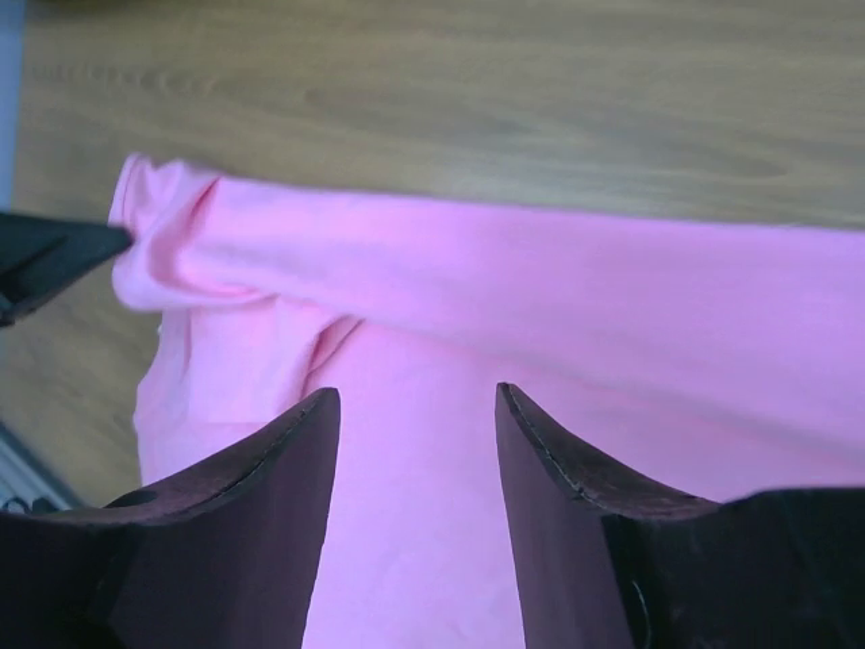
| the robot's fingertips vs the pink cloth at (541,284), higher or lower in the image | lower |
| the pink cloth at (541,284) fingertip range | 12.0 cm |
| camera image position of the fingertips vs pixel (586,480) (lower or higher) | higher |
